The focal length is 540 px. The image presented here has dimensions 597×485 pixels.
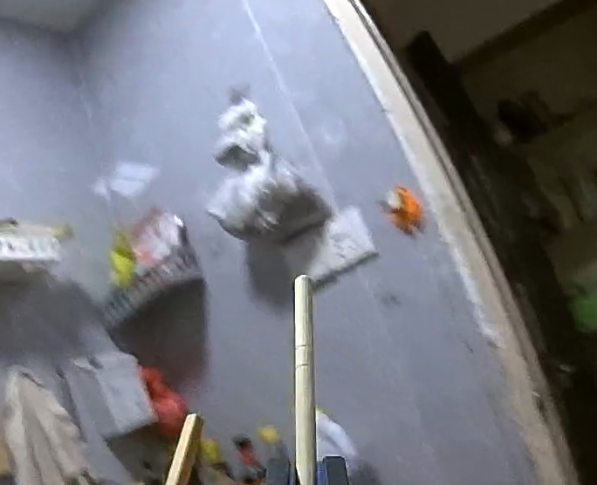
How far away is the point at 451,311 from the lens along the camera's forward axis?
82.7cm

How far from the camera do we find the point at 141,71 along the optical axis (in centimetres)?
132.1

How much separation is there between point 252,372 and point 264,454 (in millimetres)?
168

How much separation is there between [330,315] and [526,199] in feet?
4.446

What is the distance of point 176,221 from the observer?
1.156 metres

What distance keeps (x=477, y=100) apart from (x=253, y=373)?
5.321ft

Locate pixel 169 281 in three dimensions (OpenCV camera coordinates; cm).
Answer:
(-25.8, 7.4, 105.5)

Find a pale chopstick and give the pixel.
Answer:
(305,380)

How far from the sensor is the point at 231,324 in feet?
3.550

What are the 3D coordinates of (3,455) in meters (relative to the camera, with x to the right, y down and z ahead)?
(-0.545, 0.368, 0.816)

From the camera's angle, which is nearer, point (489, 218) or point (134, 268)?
point (489, 218)

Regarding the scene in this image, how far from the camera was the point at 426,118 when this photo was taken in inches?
36.25

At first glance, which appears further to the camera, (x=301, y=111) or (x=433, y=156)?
(x=301, y=111)

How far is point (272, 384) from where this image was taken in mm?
1013

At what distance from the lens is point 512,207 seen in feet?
5.199

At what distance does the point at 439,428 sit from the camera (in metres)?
0.817

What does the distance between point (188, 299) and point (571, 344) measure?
109.6 cm

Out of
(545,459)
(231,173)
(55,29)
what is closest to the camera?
(545,459)
